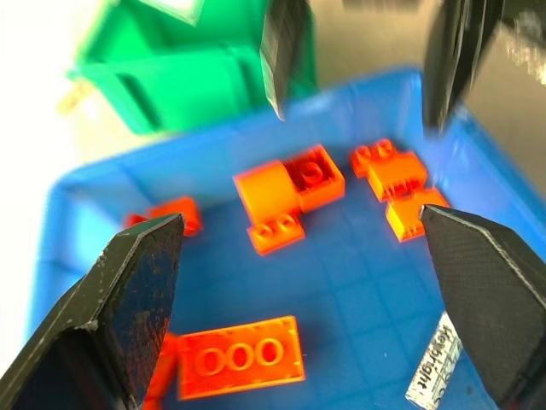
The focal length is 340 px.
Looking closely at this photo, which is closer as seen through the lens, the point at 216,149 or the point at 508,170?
the point at 508,170

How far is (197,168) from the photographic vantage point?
0.203 m

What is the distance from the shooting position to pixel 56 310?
0.059m

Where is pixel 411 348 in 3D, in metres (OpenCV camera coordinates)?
(0.070, 0.072, 0.170)

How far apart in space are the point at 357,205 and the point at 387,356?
9.0 centimetres

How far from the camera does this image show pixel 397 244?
201 millimetres

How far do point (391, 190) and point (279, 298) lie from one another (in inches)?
3.72

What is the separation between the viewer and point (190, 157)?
19.6 centimetres

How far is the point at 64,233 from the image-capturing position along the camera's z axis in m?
0.180

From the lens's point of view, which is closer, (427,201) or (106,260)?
(106,260)

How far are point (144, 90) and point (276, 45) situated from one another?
5.34 inches

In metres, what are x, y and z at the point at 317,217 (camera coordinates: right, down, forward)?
(0.028, 0.007, 0.217)

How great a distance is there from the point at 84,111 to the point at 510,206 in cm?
34.6

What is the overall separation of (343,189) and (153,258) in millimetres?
158

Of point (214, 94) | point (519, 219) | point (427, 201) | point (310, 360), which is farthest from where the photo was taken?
point (214, 94)

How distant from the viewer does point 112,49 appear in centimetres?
25.0

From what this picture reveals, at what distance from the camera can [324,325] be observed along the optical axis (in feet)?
0.601

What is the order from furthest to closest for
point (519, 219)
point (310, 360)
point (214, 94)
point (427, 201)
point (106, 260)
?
1. point (214, 94)
2. point (427, 201)
3. point (310, 360)
4. point (519, 219)
5. point (106, 260)

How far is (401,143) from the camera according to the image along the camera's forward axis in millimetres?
222

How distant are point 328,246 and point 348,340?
5.5cm

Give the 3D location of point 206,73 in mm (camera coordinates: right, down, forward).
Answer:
(-43, -86, 214)

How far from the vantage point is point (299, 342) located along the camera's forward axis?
0.180 m

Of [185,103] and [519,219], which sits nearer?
[519,219]
